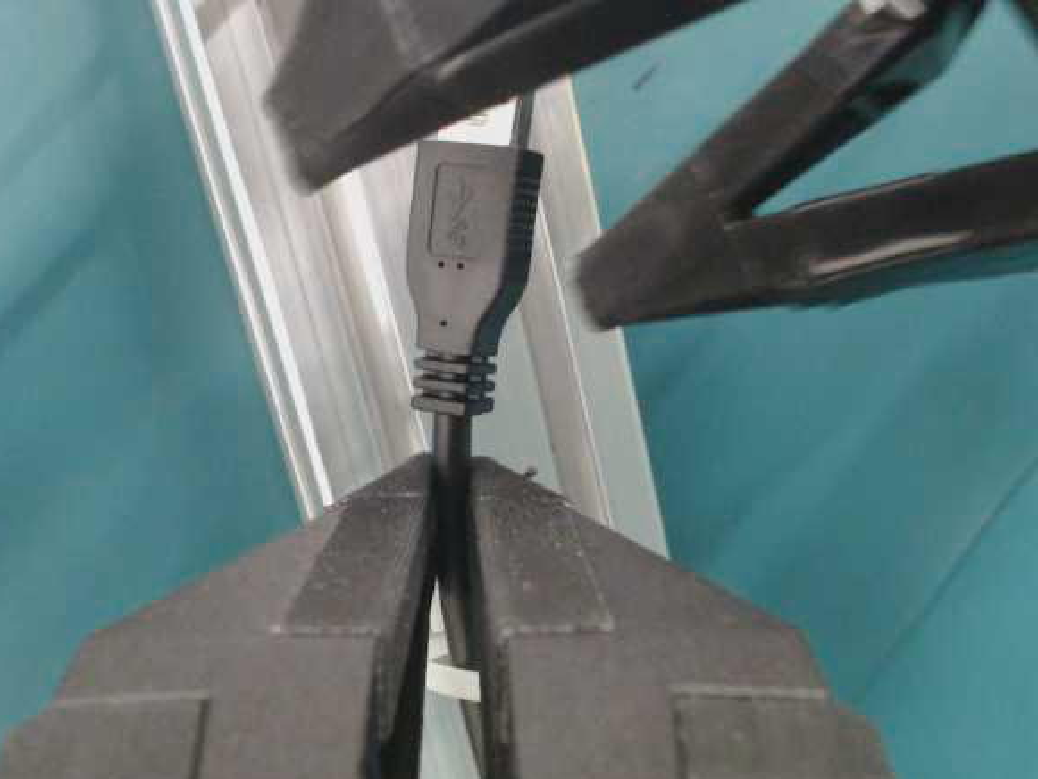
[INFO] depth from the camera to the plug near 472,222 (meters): 0.15
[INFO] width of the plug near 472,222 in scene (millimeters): 15
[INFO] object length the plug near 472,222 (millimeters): 35
